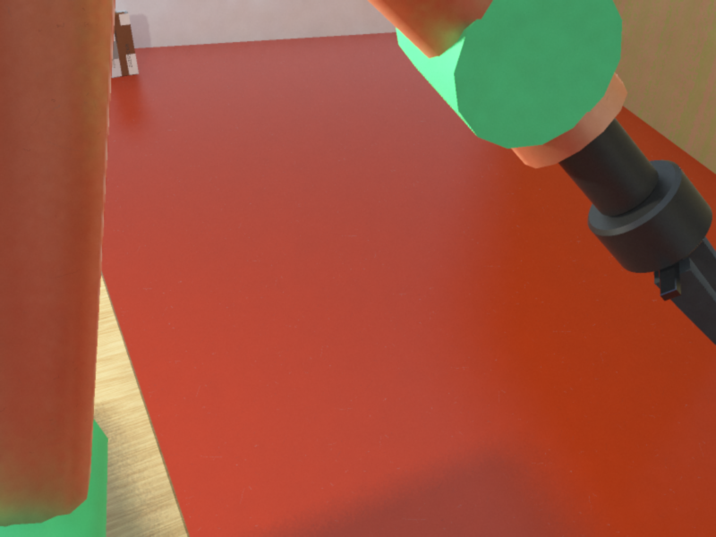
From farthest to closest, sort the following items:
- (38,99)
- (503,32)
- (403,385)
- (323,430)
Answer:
(403,385), (323,430), (503,32), (38,99)

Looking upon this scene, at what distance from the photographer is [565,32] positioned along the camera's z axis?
0.339 metres

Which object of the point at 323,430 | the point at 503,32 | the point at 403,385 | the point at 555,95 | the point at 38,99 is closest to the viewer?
the point at 38,99

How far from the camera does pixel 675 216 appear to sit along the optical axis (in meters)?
0.403

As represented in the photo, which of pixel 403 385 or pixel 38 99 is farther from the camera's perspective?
pixel 403 385

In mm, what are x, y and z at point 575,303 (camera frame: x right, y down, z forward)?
(614, 100, 1964)

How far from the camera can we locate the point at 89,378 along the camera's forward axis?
32.8 centimetres

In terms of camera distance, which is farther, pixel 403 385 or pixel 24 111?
pixel 403 385

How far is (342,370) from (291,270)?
1.432 feet

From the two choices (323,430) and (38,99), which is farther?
(323,430)

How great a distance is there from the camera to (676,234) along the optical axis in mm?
407

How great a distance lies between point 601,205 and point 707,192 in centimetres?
235.2

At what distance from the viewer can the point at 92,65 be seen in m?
0.240

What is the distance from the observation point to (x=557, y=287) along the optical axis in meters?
2.021

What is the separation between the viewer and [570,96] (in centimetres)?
36.1

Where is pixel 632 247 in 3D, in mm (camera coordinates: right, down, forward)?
(164, -13, 417)

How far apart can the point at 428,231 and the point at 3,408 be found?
6.513 ft

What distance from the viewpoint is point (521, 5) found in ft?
1.065

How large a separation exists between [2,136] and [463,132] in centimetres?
269.4

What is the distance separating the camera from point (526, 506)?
1433 millimetres

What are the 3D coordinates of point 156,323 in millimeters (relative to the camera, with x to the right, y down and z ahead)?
(-535, 146, 1851)

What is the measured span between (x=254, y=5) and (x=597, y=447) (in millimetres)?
2818

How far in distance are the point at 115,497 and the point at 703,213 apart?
0.511 m
